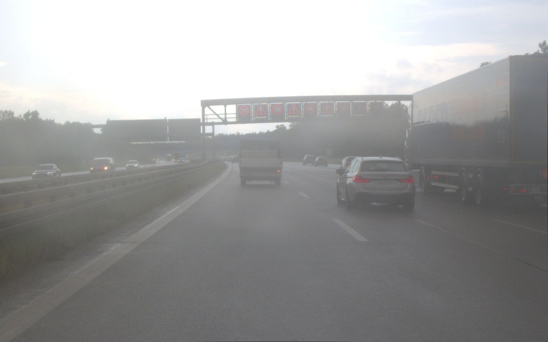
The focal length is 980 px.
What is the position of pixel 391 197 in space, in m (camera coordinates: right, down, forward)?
(3.00, 0.75, 24.55)

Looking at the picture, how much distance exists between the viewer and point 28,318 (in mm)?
9124

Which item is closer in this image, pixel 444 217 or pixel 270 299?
pixel 270 299

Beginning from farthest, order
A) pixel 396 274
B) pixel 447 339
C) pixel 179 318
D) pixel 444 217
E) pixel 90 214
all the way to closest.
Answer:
pixel 444 217
pixel 90 214
pixel 396 274
pixel 179 318
pixel 447 339

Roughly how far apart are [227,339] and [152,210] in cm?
1740

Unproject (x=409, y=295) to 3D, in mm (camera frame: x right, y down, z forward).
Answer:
(1515, 1397, 10774)

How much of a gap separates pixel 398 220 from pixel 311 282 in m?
13.1

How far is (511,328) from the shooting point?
874cm

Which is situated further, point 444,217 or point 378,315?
point 444,217

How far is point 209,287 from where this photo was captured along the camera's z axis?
447 inches

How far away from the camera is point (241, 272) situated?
1305 centimetres

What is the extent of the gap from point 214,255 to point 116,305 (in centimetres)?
526

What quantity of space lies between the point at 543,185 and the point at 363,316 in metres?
15.5

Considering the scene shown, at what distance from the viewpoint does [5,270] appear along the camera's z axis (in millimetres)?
11494

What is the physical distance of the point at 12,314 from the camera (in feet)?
30.8

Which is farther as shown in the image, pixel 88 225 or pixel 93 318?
pixel 88 225

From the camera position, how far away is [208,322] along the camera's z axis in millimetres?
8934

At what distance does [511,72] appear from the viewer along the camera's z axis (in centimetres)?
2362

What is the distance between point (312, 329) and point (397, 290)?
2.45 meters

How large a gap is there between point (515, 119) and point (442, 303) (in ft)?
46.8

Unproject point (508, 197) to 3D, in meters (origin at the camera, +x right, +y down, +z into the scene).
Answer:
(5.77, 0.74, 23.86)

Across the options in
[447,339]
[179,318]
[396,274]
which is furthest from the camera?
[396,274]

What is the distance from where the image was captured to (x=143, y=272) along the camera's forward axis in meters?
12.9
